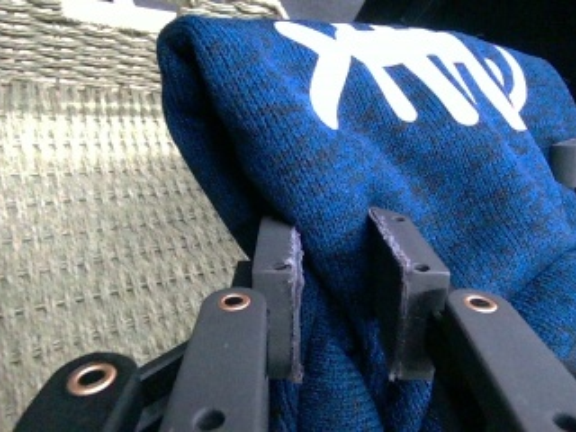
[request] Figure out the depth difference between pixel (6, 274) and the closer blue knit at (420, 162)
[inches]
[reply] Roughly 5.2 in.
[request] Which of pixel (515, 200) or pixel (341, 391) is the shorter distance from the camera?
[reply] Pixel (341, 391).
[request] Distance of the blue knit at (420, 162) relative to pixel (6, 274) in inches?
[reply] Roughly 10.1 in.
